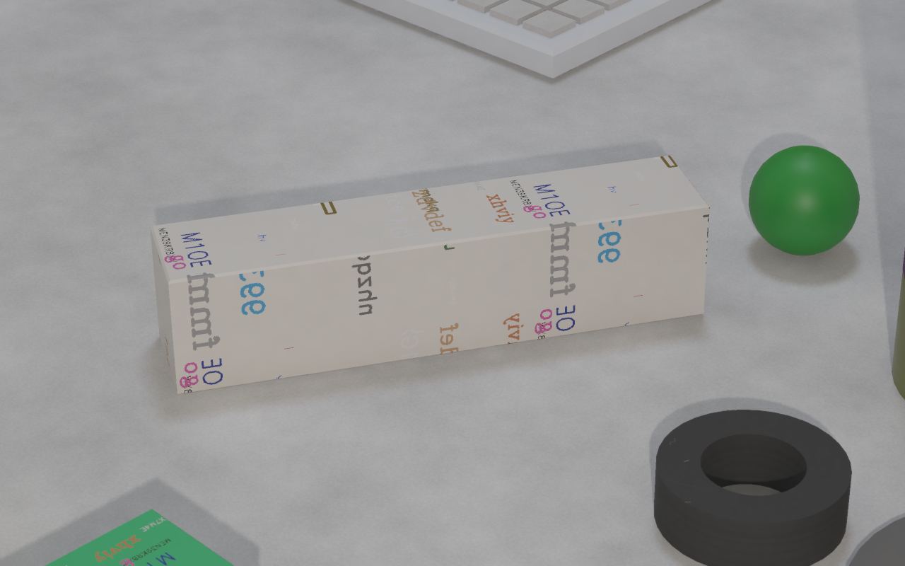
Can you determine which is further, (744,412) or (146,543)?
(744,412)

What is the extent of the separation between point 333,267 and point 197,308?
4.6 cm

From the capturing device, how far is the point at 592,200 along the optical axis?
2.557 feet

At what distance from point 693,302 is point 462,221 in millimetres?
89

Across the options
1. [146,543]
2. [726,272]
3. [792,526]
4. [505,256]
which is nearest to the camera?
[146,543]

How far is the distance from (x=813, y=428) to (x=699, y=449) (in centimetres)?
3.8

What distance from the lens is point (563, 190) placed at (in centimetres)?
78.5

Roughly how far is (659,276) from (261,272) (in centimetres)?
14.0

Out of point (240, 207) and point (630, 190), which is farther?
point (240, 207)

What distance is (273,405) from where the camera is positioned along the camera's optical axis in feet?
2.47

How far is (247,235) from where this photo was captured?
761 mm

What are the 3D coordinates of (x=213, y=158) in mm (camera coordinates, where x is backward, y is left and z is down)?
(-902, 94, -49)

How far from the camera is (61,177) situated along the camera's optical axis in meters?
0.89

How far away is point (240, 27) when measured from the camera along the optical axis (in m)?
1.01

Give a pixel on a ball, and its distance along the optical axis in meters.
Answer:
[804, 200], 0.808 meters

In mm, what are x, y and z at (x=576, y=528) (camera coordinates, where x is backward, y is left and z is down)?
(-694, -38, 75)

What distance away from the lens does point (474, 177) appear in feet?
2.91

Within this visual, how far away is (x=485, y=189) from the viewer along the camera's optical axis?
2.581 feet
